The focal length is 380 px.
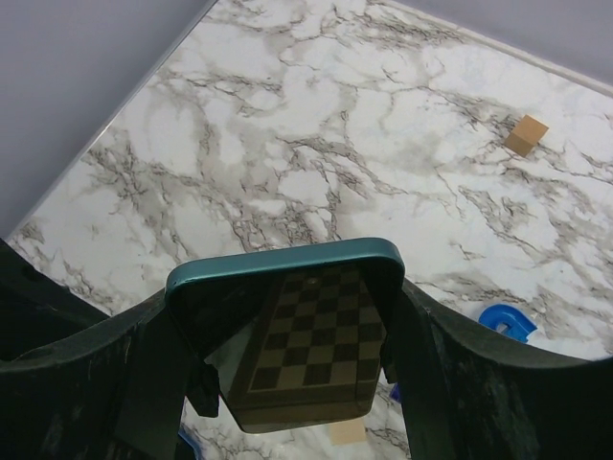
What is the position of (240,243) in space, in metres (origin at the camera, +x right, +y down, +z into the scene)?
(-0.072, 0.012, 0.399)

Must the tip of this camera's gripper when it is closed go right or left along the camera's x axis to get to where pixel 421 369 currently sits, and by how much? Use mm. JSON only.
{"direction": "right", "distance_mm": 35}

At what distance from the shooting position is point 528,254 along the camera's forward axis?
1.143 ft

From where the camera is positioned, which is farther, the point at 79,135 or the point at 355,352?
the point at 79,135

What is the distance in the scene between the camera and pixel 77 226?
1.441 feet

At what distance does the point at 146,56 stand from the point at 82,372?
54.5 centimetres

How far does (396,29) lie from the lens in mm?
445

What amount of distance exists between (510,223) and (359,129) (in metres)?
0.181

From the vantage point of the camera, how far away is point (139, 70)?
513 mm

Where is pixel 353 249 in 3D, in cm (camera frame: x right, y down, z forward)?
(1.3, 0.5, 10.6)

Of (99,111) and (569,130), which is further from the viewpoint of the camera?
(99,111)

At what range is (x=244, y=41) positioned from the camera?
47.7 centimetres

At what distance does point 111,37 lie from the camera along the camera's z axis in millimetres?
462

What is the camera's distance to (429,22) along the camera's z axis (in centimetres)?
44.0

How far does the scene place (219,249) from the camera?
1.315 feet

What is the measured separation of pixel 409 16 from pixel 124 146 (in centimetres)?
38.1

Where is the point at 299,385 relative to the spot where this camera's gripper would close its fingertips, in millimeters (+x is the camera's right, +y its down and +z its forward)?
(2, 42, 2)

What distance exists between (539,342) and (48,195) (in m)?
0.562

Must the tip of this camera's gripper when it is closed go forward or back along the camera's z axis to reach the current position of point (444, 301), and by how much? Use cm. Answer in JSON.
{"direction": "forward", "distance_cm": 20.0}

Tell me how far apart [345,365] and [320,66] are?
39.1 centimetres

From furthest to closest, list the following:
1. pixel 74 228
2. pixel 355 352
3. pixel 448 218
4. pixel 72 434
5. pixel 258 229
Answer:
pixel 74 228
pixel 258 229
pixel 448 218
pixel 355 352
pixel 72 434

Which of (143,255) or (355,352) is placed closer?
(355,352)

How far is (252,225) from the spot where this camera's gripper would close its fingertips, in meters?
0.260

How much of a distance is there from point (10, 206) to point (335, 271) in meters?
0.525

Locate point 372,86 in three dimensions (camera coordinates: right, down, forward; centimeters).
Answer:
(7.2, -16.6, 42.7)

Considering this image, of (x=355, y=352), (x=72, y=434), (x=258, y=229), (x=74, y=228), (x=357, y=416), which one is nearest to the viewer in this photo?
(x=72, y=434)

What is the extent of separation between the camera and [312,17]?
47.0 cm
